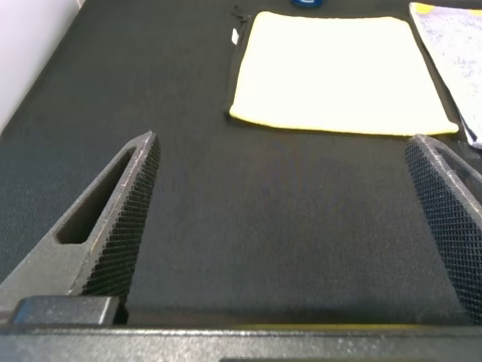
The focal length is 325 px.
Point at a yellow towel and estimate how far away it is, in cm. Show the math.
Pixel: (338, 69)
Edges: (240, 70), (430, 78)
Apparent span = √((430 − 240)² + (78 − 70)²) = 190 px
Real span ≈ 29.6 cm
Distance = focal length × real span / apparent span = 325 × 29.6 / 190 = 50.6 cm
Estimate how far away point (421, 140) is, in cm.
11.5
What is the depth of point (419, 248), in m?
0.326
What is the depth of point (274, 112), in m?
0.443
